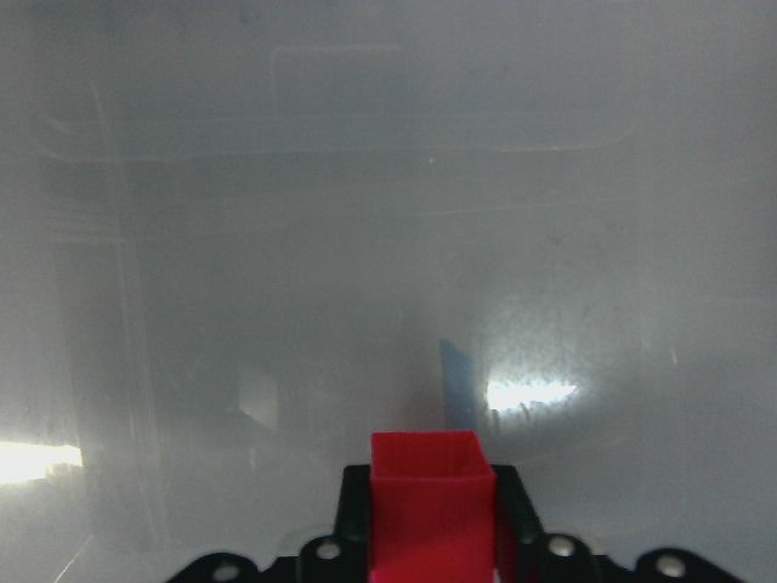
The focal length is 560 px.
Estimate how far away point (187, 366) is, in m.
0.171
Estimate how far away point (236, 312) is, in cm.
17.0
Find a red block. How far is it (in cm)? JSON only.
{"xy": [432, 480], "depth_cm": 14.0}
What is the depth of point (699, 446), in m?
0.190
